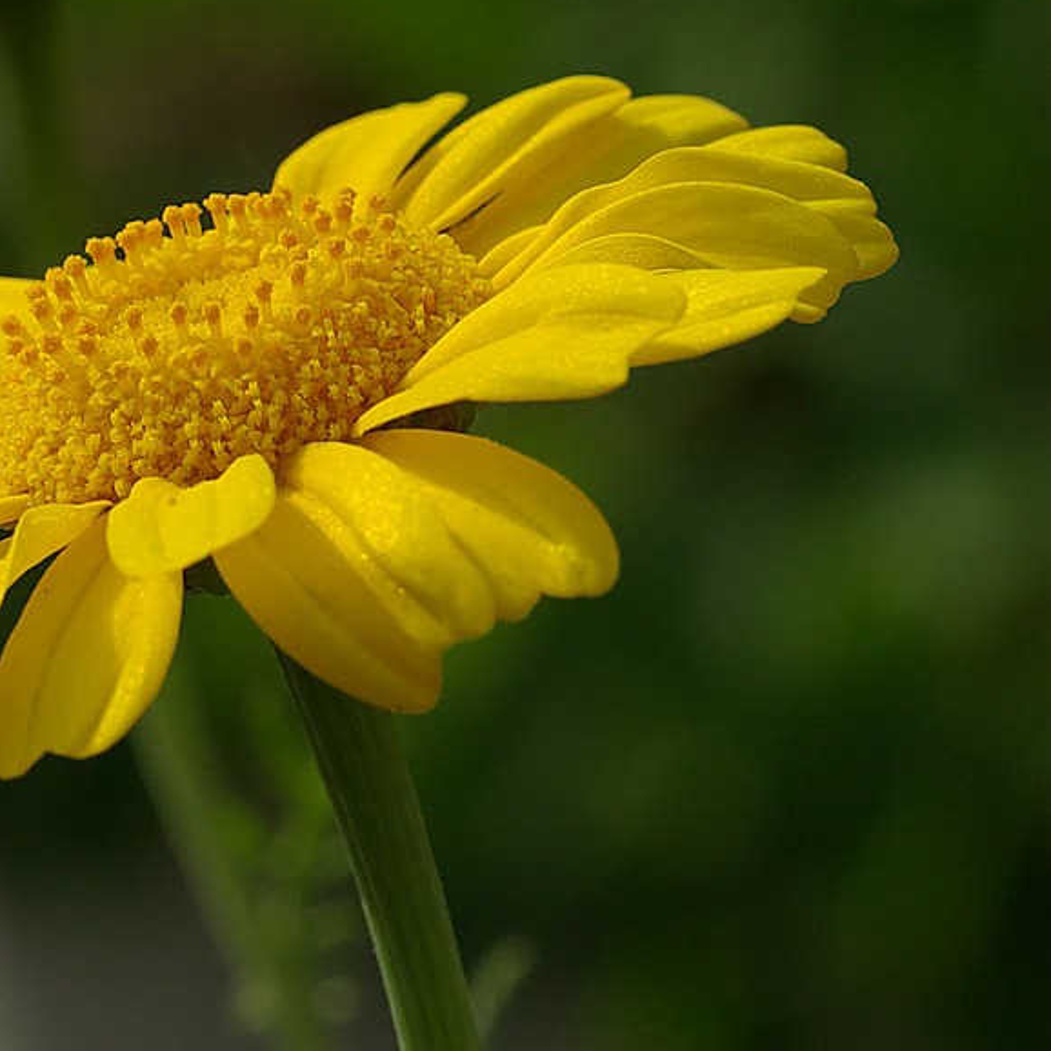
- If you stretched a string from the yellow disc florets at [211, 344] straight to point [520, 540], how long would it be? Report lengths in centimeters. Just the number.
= 2.3
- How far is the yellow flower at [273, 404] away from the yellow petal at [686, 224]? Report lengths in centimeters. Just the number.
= 1.8
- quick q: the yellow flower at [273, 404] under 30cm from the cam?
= Yes.
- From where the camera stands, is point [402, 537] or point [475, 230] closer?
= point [402, 537]
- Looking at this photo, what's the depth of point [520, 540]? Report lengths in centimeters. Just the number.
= 16.9
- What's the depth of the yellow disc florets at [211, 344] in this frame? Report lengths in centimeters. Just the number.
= 18.7
